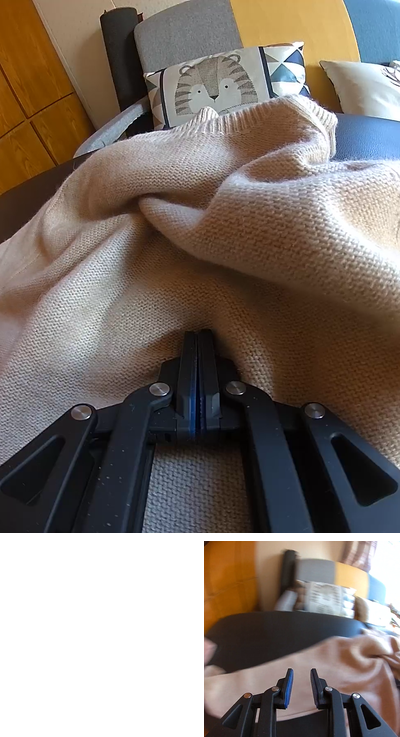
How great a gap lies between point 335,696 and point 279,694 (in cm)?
4.8

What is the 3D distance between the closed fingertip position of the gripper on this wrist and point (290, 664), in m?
0.121

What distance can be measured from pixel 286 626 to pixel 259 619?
14.8 cm

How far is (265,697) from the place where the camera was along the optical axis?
59 mm

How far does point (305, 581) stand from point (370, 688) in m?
0.903

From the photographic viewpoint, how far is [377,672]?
7.53 inches

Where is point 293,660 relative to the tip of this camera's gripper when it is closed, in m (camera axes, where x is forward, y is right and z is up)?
(0.125, -0.021, -0.014)

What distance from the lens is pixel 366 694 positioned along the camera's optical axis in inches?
6.59

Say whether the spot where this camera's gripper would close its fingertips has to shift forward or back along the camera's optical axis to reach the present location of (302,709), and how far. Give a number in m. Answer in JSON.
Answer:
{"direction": "forward", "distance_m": 0.033}

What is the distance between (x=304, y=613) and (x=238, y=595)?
0.754 m

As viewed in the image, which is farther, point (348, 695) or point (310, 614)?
point (310, 614)

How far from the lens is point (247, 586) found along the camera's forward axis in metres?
0.793

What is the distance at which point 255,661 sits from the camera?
0.242m

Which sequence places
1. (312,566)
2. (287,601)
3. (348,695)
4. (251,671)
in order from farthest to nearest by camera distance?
(312,566), (287,601), (251,671), (348,695)

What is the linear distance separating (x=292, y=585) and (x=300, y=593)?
0.619 ft

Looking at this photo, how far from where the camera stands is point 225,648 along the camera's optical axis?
265 mm

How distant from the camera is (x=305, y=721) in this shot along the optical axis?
0.139 metres

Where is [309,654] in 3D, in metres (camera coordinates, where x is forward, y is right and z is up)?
(0.268, 0.022, -0.045)

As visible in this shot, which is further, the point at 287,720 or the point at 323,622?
the point at 323,622

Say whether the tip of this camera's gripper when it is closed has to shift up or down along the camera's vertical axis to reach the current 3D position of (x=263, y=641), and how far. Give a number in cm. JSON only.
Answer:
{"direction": "up", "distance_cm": 3.8}

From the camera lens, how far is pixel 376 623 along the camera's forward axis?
701 millimetres

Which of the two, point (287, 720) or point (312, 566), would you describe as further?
point (312, 566)

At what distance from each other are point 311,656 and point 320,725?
7.40 inches

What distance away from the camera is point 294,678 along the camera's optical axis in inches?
8.46

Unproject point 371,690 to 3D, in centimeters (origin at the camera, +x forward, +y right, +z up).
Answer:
(17.0, 19.1, -13.5)

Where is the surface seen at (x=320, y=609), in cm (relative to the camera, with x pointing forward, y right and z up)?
(75.1, 15.8, 24.7)

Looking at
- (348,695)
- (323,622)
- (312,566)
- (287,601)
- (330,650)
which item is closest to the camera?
(348,695)
